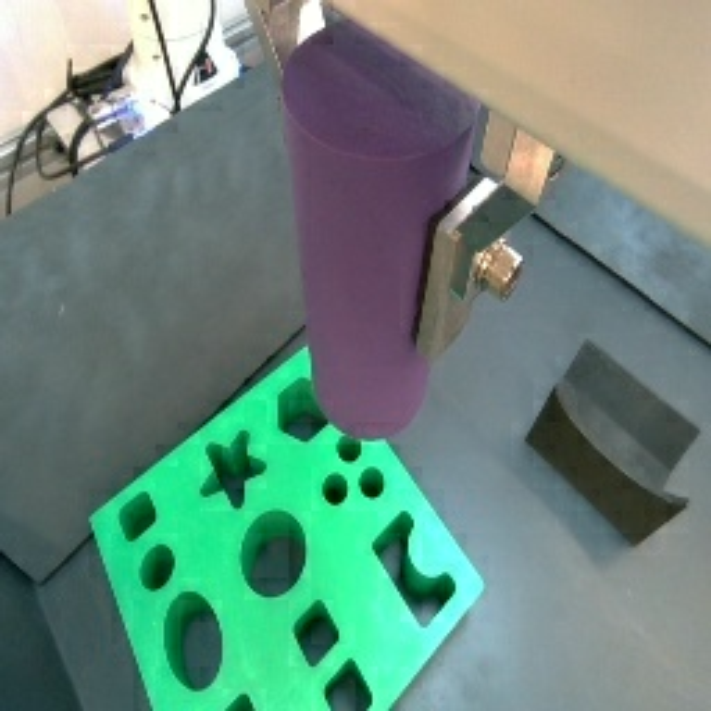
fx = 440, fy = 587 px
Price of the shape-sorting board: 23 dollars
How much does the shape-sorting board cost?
The shape-sorting board costs 23 dollars.
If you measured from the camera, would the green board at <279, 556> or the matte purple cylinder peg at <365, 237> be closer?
the matte purple cylinder peg
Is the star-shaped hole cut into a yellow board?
No, the board with the star-shaped hole is green.
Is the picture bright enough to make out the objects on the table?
Yes, the scene is lit well enough to make out the objects clearly.
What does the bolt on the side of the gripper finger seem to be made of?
The bolt seems to be made of metal.
